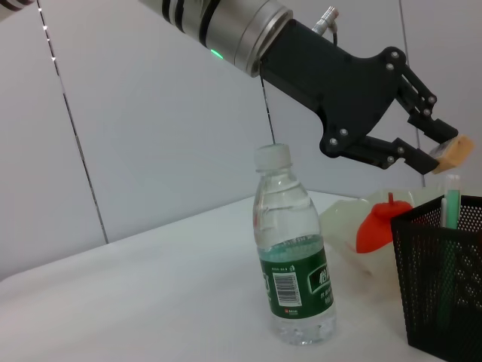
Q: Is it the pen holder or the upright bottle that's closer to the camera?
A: the pen holder
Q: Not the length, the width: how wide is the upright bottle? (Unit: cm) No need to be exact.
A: about 6 cm
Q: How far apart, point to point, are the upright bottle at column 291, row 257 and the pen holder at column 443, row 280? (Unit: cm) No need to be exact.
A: about 12 cm
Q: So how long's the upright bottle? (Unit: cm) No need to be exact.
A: about 18 cm
